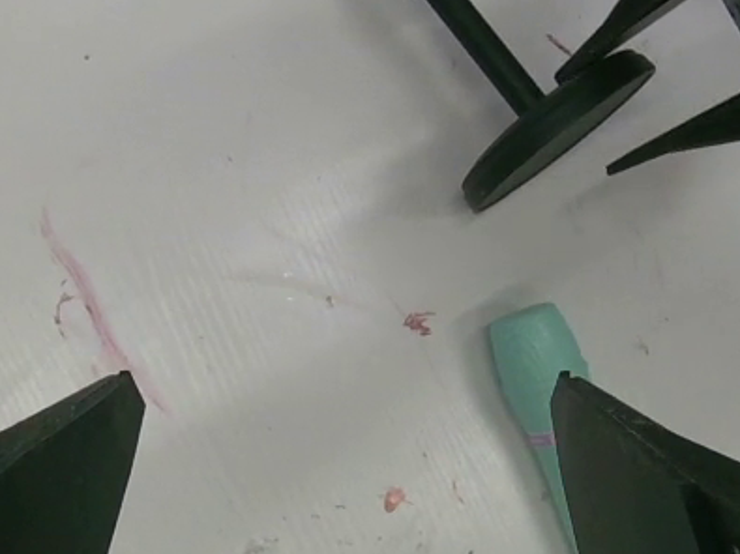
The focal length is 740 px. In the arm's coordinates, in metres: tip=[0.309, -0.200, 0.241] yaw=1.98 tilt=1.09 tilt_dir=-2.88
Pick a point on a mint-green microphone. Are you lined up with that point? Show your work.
Mint-green microphone: at (534, 347)
Spot straight below the gripper: (238, 426)
Error right in the image ≈ 0.140 m
Error up in the image ≈ 0.039 m
Image right, in the arm's axes = (cos(yaw), sin(yaw)) = (cos(1.98), sin(1.98)) = (-0.398, 0.917)
Image up, in the arm's axes = (-sin(yaw), cos(yaw)) = (-0.917, -0.398)
Move = error right × image right + error up × image up = 0.140 × (-0.398, 0.917) + 0.039 × (-0.917, -0.398) = (-0.091, 0.113) m
Goal = tip + move = (0.309, -0.200) + (-0.091, 0.113) = (0.218, -0.087) m
Distance to move = √((-0.091)² + 0.113²) = 0.145 m
Lined up (within 0.02 m)? 0.145 ≥ 0.02, so no
